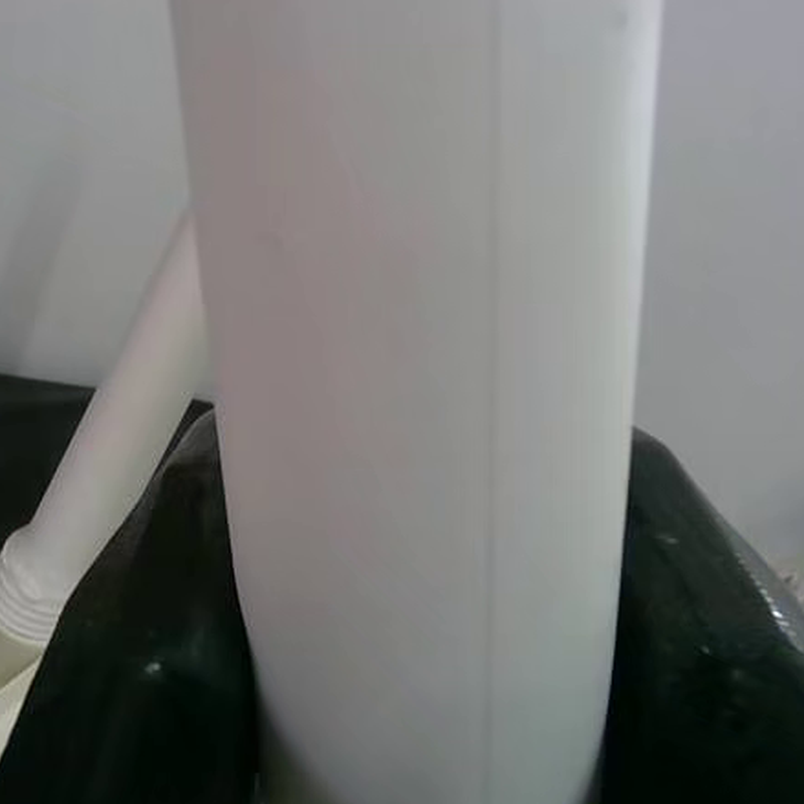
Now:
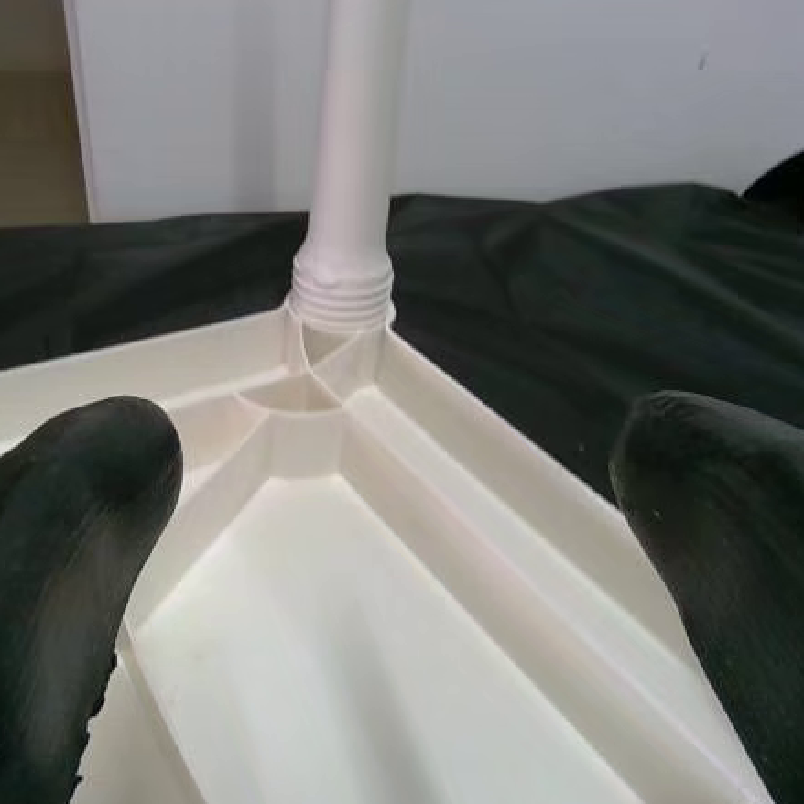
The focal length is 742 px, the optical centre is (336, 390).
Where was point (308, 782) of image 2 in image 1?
out of view
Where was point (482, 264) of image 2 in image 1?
hidden
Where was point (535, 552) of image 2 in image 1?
out of view
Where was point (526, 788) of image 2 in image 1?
out of view
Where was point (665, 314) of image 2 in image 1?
hidden
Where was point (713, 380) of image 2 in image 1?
hidden
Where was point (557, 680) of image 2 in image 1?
out of view
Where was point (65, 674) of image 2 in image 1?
on the gripper
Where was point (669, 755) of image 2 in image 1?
out of view
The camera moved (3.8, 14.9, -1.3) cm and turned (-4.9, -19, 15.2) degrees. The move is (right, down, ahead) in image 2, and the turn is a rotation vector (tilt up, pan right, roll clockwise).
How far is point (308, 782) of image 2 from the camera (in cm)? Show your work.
In image 1: out of view, so can't triangulate
Estimated depth ~ 18.2 cm
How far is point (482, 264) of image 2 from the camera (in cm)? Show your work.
In image 1: hidden, so can't triangulate
Estimated depth ~ 43.0 cm
